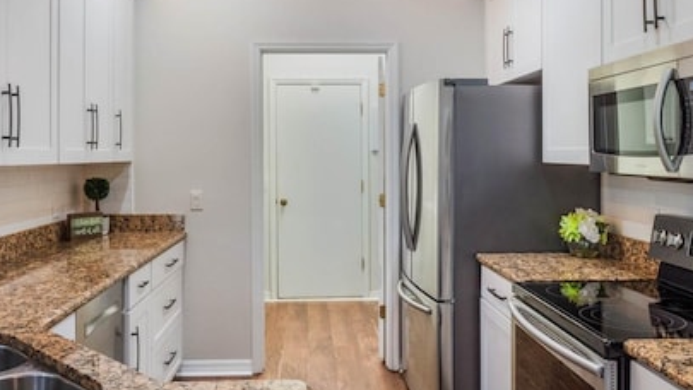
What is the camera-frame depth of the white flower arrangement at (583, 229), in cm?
243.4
